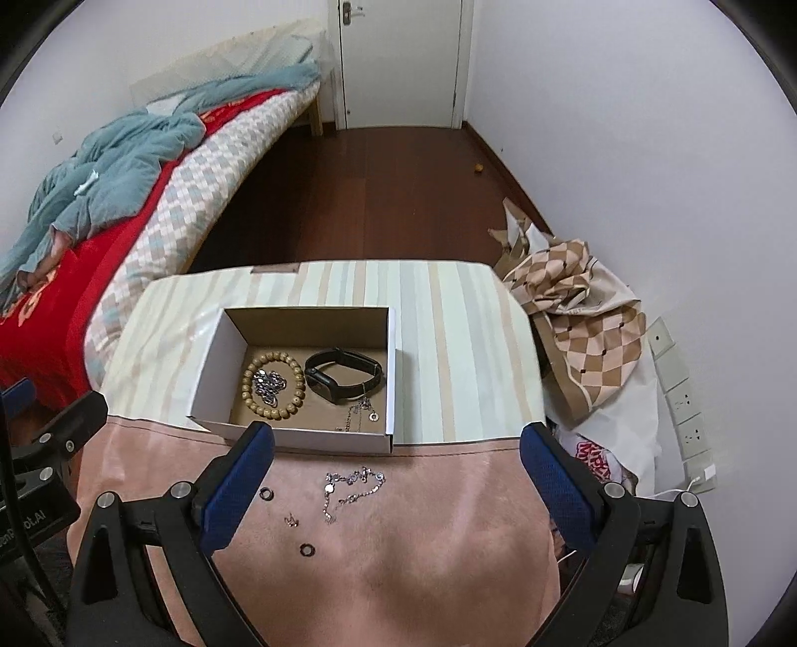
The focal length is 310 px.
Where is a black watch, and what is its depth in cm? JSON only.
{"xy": [325, 385], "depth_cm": 28.0}
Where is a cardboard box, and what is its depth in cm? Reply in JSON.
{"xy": [244, 333], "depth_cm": 31.6}
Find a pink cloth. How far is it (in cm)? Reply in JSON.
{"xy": [444, 558], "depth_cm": 22.3}
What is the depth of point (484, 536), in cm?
23.2
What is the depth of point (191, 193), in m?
0.541
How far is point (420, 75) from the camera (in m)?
1.540
